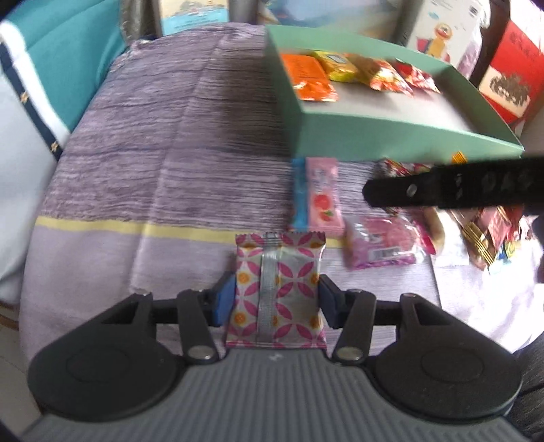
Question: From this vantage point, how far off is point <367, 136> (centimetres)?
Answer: It's roughly 20.9 centimetres from the lens.

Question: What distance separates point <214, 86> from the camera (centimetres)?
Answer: Somewhere near 28.6 centimetres.

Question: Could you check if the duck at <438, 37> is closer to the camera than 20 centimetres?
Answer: no

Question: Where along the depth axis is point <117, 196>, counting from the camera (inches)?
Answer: I'd estimate 7.7 inches.

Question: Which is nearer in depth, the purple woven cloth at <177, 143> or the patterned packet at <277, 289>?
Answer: The patterned packet is nearer the lens.

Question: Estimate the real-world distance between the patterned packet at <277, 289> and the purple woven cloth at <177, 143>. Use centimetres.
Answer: Straight line: 17.7 centimetres.

